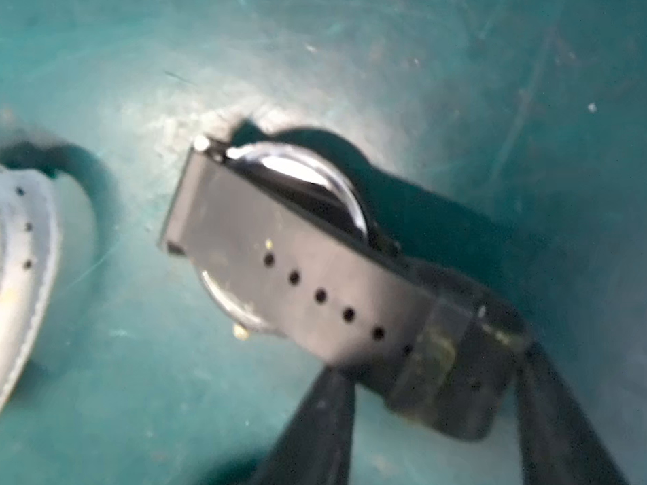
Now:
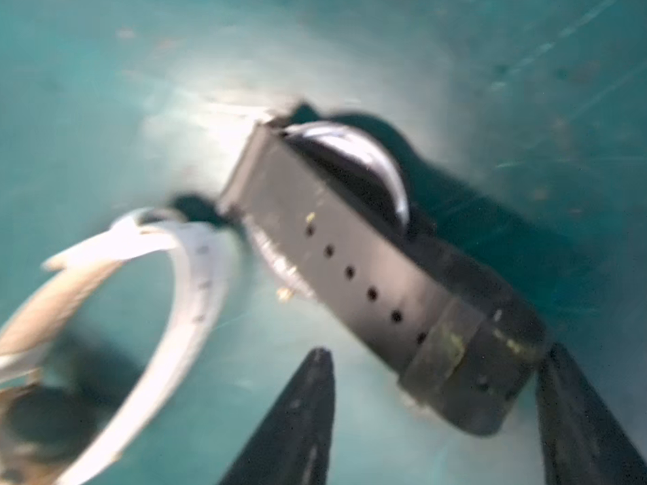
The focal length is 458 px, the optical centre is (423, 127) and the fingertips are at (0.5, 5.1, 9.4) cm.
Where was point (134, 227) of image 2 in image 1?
out of view
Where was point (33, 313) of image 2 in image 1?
out of view
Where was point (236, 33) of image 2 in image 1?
out of view
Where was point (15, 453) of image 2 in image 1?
out of view
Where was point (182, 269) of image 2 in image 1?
out of view
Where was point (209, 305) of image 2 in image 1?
[41, 250]
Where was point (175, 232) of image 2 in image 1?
out of view
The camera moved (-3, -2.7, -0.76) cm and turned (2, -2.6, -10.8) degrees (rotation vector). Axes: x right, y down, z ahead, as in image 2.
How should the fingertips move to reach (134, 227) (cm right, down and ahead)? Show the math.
In image 1: out of view, so can't triangulate
Depth ≈ 11.0 cm
Right of the camera = (x - centre x) × depth / focal length = (134 - 423) × 11.0 / 458 = -6.9 cm
Down from the camera = (y - centre y) × depth / focal length = (227 - 127) × 11.0 / 458 = 2.4 cm
Offset = (right, down, depth) - fingertips = (-6.9, 2.4, 11.0) - (0.5, 5.1, 9.4) = (-7.4, -2.7, 1.6) cm
Would the fingertips close on that exact spot? no
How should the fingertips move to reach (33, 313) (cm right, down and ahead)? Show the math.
In image 1: out of view, so can't triangulate
Depth ≈ 11.7 cm
Right of the camera ≈ -10.0 cm
Down from the camera ≈ 4.5 cm
Offset = (right, down, depth) - fingertips = (-10.0, 4.5, 11.7) - (0.5, 5.1, 9.4) = (-10.5, -0.6, 2.3) cm
Would the fingertips close on that exact spot? no
